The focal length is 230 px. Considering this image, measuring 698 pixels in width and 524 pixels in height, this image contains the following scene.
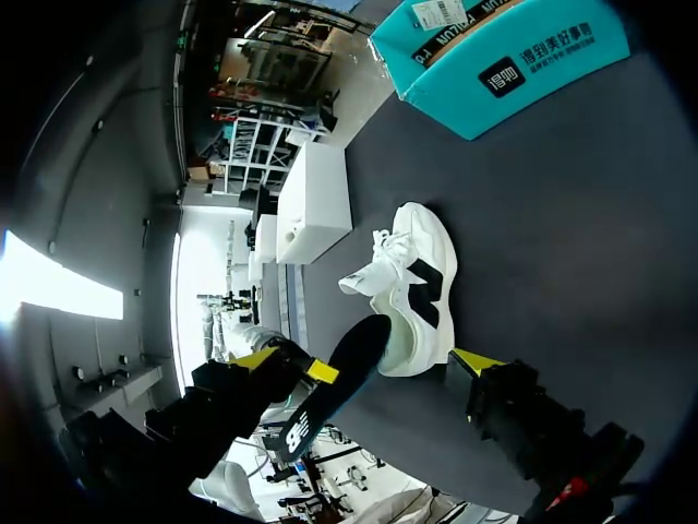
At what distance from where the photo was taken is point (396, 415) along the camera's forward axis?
17.77 inches

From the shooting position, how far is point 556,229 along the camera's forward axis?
210 millimetres

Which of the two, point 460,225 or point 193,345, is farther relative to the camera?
point 193,345

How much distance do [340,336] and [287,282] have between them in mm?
787

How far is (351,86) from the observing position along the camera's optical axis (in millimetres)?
2435

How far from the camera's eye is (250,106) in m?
2.295

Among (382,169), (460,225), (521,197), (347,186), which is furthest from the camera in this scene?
(347,186)

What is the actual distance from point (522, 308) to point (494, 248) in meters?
0.095

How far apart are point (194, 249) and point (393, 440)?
5.085 meters

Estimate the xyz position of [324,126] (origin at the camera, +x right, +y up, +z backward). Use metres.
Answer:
(-0.590, 2.051, -2.804)

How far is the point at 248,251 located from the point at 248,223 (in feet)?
2.134

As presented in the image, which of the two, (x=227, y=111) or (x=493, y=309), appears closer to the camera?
(x=493, y=309)

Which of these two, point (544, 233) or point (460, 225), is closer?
point (544, 233)

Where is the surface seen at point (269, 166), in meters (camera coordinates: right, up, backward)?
(-1.795, 1.921, -3.738)

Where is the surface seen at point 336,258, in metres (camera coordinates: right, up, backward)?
(-0.092, 0.034, -0.721)

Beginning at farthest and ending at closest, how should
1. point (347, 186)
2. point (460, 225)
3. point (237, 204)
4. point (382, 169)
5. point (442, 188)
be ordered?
point (237, 204) → point (347, 186) → point (382, 169) → point (442, 188) → point (460, 225)

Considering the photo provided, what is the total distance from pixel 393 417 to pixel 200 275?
4864 mm

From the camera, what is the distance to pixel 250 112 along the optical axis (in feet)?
7.881

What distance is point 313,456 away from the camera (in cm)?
364.2

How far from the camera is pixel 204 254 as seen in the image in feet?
12.973

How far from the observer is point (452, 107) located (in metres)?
0.244

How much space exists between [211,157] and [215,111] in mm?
1029

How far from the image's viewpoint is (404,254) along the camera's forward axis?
348 mm
